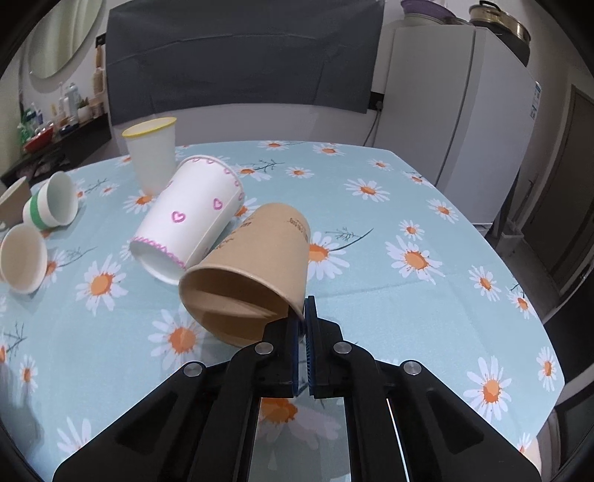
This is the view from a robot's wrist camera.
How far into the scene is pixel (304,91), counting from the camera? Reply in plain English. Around 0.767 m.
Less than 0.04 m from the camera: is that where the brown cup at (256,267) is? No
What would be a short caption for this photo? Paper cups on a daisy-print tablecloth
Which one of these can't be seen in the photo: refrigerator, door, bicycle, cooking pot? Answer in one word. Bicycle
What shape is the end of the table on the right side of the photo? Rounded
